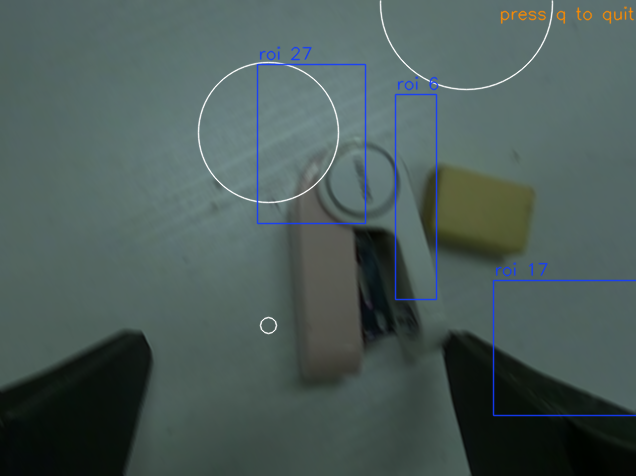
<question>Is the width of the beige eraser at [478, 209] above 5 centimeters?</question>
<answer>nope</answer>
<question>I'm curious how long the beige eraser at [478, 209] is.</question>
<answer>3.4 centimeters</answer>
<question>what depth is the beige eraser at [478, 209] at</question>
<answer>16.2 centimeters</answer>
